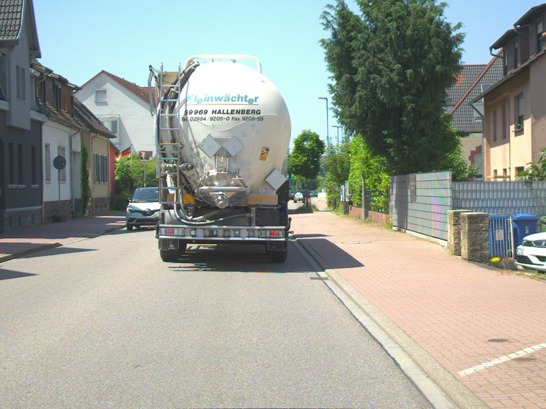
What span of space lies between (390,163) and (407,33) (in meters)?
6.35

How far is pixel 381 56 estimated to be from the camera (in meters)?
33.4

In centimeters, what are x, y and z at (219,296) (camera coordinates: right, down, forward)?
(-74, 126, 1603)

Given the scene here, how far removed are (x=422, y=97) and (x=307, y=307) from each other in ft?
63.0

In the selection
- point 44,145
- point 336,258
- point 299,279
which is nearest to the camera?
point 299,279

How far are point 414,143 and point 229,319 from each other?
21.8m

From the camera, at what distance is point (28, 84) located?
42.8 m

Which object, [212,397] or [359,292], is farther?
[359,292]

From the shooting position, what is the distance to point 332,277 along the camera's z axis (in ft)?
65.5

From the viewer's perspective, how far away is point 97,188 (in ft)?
201

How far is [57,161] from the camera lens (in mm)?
51021

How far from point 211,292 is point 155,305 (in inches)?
75.9

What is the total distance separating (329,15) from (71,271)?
1577cm

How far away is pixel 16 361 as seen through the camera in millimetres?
10087

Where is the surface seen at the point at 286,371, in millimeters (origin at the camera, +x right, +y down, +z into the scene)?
(108, 1351, 9502)

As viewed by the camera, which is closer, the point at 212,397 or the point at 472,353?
the point at 212,397

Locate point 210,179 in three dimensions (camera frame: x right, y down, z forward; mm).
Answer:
(-1093, -442, 20459)

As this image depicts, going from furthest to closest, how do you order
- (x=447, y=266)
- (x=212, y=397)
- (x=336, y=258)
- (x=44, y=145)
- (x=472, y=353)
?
(x=44, y=145) > (x=336, y=258) > (x=447, y=266) > (x=472, y=353) > (x=212, y=397)

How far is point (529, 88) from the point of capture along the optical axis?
44638mm

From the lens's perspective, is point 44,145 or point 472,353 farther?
point 44,145

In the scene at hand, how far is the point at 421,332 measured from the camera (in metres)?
11.9

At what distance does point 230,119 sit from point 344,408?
42.0ft

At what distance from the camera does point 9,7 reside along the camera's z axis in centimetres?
4198
